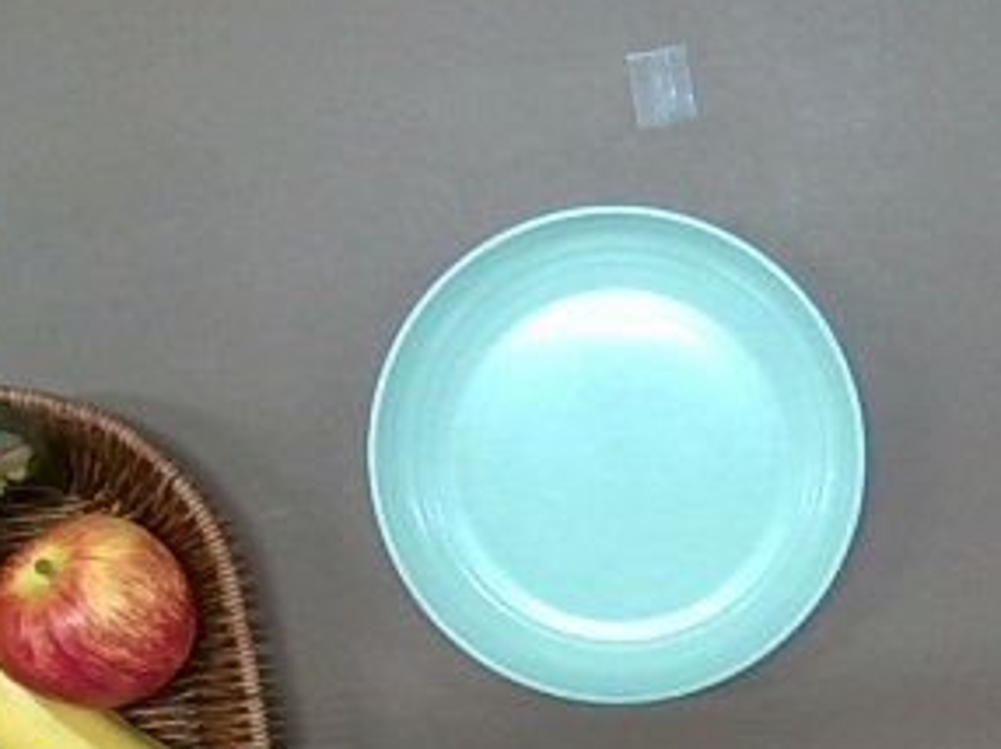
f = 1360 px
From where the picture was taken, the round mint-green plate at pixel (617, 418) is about 55.9 centimetres away.
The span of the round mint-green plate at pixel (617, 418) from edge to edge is 19.8 centimetres.
